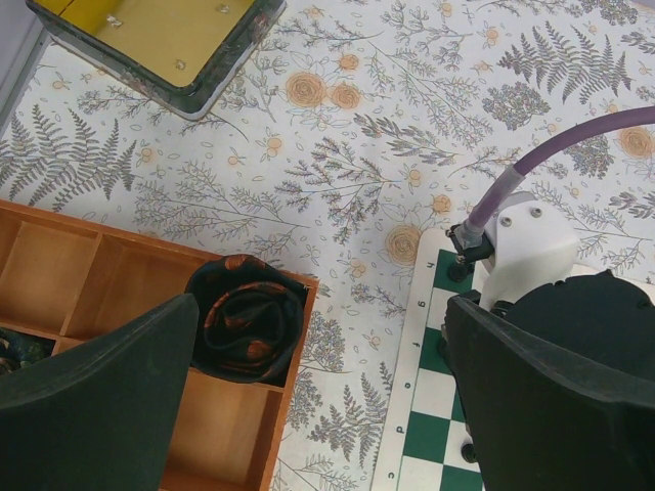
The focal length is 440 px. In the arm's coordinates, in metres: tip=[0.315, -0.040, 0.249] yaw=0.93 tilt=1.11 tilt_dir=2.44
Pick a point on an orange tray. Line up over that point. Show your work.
Orange tray: pixel (16, 266)
Going straight down, the gripper lands at: (295, 333)
Gap right in the picture ≈ -0.231 m
Gap up in the picture ≈ 0.055 m
Picture right, in the arm's axes = (cos(yaw), sin(yaw)) = (cos(0.93), sin(0.93)) = (0.598, 0.802)
Picture up, in the arm's axes = (-sin(yaw), cos(yaw)) = (-0.802, 0.598)
Move = gap right × picture right + gap up × picture up = -0.231 × (0.598, 0.802) + 0.055 × (-0.802, 0.598) = (-0.182, -0.152) m
Goal = tip + move = (0.315, -0.040) + (-0.182, -0.152) = (0.133, -0.192) m
Length of the move = √((-0.182)² + (-0.152)²) = 0.237 m
Lined up before moving (within 0.02 m)? 0.237 ≥ 0.02, so no
